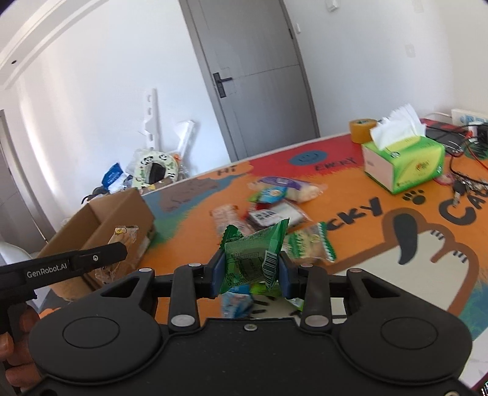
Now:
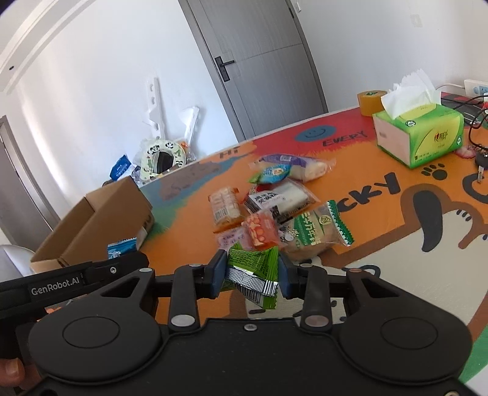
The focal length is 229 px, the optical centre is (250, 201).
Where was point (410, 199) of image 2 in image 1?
[390, 221]
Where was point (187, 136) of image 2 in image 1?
[181, 149]
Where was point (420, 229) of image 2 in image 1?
[397, 246]
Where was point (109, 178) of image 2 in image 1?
[100, 185]
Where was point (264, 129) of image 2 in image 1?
[256, 147]
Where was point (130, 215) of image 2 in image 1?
[137, 224]
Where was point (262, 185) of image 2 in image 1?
[261, 204]
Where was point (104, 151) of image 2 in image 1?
[98, 157]
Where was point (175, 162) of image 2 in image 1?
[167, 174]
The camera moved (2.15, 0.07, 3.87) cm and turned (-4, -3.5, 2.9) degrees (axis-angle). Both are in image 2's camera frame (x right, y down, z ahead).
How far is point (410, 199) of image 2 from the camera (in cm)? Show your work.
Match in image 1: (390, 221)
Lens distortion: too large to triangulate
Estimated depth ≈ 21.8 cm
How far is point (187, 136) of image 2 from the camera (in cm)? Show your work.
Match in image 1: (181, 149)
Lens distortion: small
With the camera's turn undone = (181, 149) rotated by (4, 3.5, -2.9) degrees = (192, 136)
Parallax in x = 192 - 187 = 5 px, too small to triangulate
Estimated depth ≈ 182.3 cm
